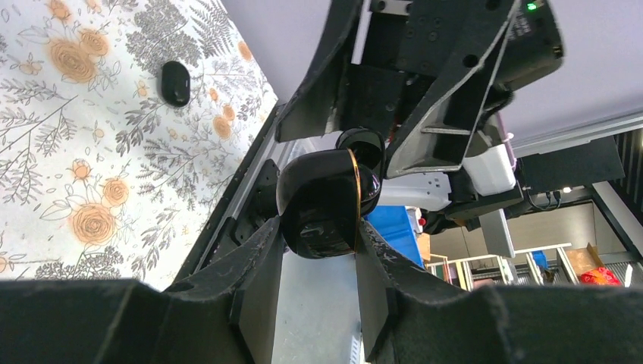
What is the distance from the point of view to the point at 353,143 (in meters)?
0.144

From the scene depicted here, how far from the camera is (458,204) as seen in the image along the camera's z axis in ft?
1.741

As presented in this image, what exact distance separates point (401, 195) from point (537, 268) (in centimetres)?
422.1

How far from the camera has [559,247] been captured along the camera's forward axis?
382.5cm

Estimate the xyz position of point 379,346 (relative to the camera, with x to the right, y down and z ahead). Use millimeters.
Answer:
(14, 41, 83)

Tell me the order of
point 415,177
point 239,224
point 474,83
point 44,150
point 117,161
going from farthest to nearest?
point 415,177 → point 239,224 → point 117,161 → point 44,150 → point 474,83

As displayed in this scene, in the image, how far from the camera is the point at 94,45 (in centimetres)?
36.3

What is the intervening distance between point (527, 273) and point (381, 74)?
4.540 meters

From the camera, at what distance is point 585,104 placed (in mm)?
696

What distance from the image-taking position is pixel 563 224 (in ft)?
13.002

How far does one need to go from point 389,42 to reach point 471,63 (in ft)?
0.242

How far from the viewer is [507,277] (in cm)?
385.8

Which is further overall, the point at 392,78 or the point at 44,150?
the point at 44,150

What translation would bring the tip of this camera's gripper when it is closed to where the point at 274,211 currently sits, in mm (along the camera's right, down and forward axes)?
(-79, 24, 391)

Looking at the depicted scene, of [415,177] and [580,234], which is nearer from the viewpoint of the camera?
[415,177]

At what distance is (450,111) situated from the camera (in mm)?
200

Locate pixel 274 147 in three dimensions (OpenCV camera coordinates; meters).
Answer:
(-0.100, -0.077, 0.665)

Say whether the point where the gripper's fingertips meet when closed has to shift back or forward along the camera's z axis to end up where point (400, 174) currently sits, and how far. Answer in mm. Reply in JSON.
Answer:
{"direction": "forward", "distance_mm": 21}

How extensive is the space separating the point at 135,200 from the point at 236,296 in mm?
349

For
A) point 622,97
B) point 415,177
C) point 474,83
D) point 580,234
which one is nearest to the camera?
point 474,83

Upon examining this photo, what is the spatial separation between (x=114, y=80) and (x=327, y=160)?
0.369 metres

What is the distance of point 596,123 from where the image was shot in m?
0.713

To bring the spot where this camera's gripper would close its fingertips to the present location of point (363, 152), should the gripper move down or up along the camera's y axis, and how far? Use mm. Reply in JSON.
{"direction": "up", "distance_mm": 34}

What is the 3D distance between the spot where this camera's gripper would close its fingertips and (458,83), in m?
0.104

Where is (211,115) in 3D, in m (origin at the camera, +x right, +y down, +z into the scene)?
(-0.177, -0.111, 0.515)

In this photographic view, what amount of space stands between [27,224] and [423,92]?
332 mm

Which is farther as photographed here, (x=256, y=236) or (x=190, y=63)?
(x=190, y=63)
